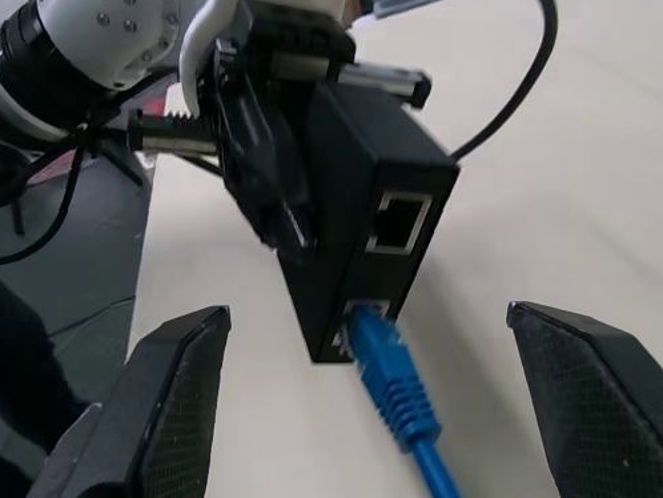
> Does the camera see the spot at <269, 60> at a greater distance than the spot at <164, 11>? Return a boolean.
False
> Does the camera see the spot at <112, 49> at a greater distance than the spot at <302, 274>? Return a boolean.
True
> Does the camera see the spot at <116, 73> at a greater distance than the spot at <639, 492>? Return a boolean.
True
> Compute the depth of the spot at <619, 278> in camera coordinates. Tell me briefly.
25.9 cm from the camera.
